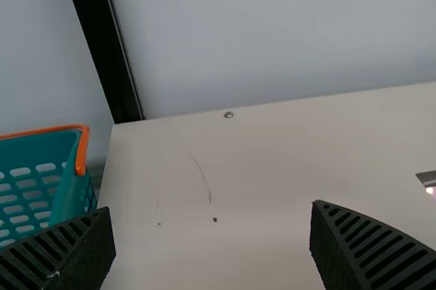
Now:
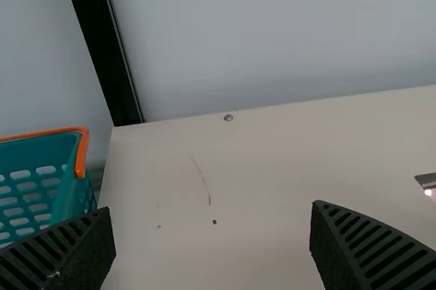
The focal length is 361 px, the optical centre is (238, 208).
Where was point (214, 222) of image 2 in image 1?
[214, 220]
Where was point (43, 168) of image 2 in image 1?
[43, 165]
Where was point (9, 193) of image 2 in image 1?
[9, 191]
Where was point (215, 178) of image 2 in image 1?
[215, 176]
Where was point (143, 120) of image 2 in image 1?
[143, 117]
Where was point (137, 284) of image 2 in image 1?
[138, 283]
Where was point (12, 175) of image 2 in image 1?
[12, 172]
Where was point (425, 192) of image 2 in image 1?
[426, 190]
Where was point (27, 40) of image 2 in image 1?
[26, 37]
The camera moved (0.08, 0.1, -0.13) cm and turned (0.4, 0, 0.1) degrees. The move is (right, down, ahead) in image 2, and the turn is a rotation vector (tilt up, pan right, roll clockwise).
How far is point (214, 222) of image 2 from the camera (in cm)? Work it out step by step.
Match in image 1: (214, 220)
Lens distortion: small
With the camera's turn undone = (214, 220) rotated by (-0.4, 0, -0.1) degrees = (214, 223)
Disparity in y = 223 - 222 = 1 px, too small to triangulate
Estimated depth ≈ 38.8 cm
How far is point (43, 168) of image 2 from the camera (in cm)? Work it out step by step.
Match in image 1: (43, 165)
Lens distortion: small
With the camera's turn undone = (43, 165) rotated by (-0.4, 0, -0.1) degrees = (43, 168)
Disparity in x = 43 - 43 = 0 px, too small to triangulate
Estimated depth ≈ 45.1 cm
